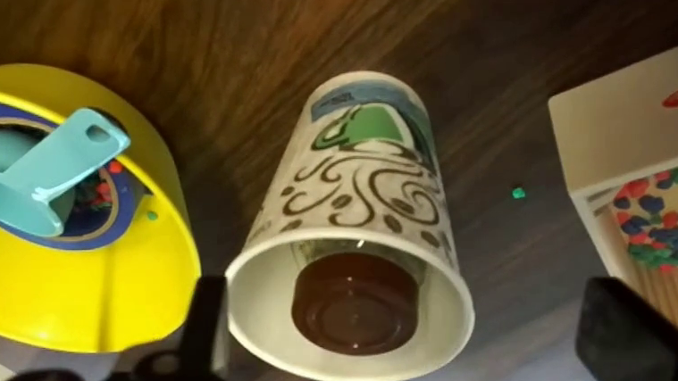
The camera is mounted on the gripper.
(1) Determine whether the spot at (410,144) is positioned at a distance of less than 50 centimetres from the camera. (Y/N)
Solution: Y.
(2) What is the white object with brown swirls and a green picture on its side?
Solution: It is a disposable coffee cup lying on its side.
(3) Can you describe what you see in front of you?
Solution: I see a patterned coffee cup with a brown-lidded container inside it on a dark wooden surface, between a yellow container holding a light blue scoop and a pale box with small colourful pieces in it.
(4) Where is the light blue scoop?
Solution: In the yellow container
